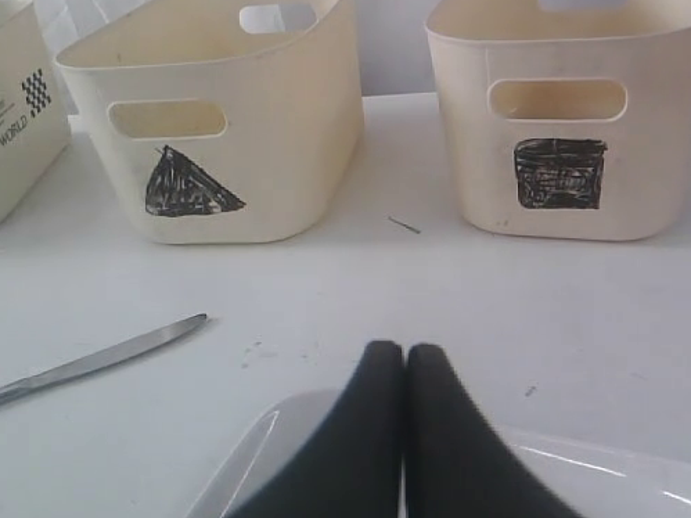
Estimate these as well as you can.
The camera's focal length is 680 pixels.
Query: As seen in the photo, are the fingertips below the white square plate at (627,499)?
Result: No
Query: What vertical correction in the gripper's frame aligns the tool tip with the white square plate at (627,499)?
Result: Down: 16.6 centimetres
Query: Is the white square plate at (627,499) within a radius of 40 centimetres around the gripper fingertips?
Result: Yes
